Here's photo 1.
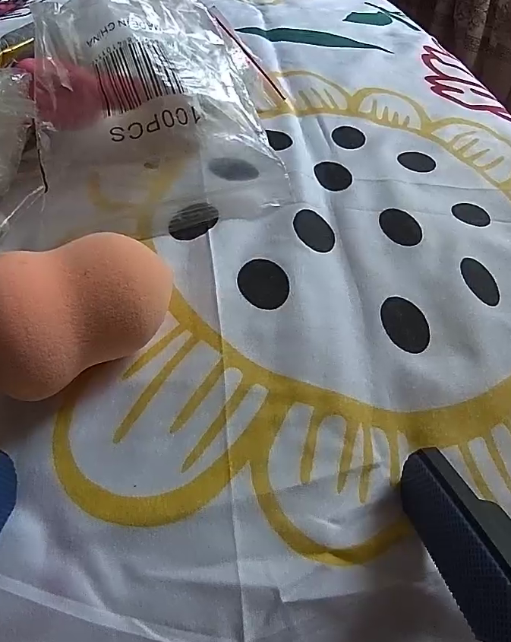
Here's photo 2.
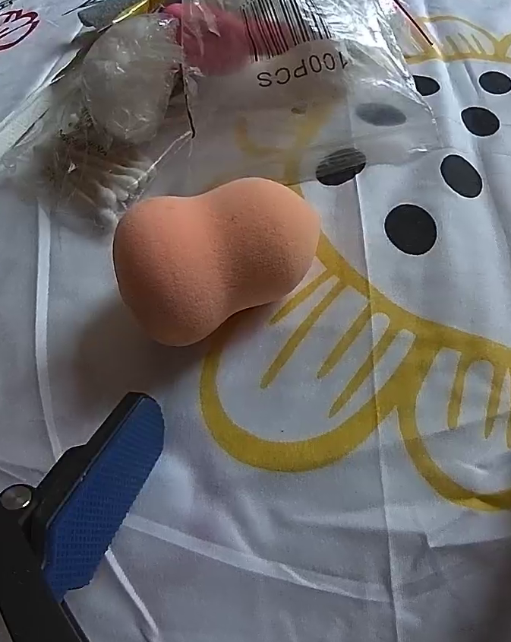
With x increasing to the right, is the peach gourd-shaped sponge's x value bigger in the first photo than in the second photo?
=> no
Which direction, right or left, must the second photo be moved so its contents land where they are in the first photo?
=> left
